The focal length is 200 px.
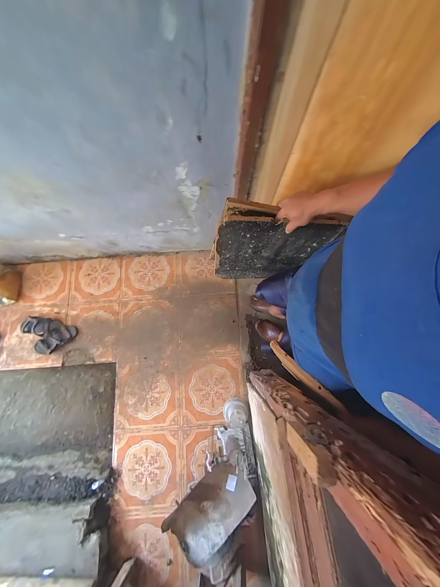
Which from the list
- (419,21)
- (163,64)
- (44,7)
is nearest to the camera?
(419,21)

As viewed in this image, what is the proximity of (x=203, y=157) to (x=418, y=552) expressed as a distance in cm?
95.6

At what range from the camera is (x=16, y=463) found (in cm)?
121.5

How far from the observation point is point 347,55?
15.05 inches

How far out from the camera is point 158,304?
1.41 m

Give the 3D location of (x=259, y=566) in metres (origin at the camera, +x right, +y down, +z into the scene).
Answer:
(0.213, 1.469, 1.091)

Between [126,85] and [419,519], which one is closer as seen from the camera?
[419,519]

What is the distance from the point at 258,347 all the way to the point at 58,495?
138.7cm

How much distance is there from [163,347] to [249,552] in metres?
1.21

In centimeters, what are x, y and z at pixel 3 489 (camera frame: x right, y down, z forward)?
(-122.2, 110.9, 114.6)

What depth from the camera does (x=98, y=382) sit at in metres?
1.32

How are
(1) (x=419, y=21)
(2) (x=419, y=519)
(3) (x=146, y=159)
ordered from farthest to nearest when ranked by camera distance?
1. (3) (x=146, y=159)
2. (1) (x=419, y=21)
3. (2) (x=419, y=519)

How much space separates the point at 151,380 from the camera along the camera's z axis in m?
1.29

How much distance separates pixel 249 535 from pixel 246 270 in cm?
149.3

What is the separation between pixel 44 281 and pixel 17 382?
683 mm

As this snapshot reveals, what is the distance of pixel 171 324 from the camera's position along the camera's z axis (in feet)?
4.48

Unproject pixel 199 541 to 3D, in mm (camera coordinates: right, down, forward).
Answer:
(-102, 1225, 1001)

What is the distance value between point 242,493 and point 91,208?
5.303 feet

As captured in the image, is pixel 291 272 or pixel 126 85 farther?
pixel 291 272

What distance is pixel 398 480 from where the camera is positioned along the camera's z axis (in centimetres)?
24.0

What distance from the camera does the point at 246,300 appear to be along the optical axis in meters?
1.40

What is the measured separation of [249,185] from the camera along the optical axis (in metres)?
0.84

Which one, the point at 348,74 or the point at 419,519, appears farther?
the point at 348,74
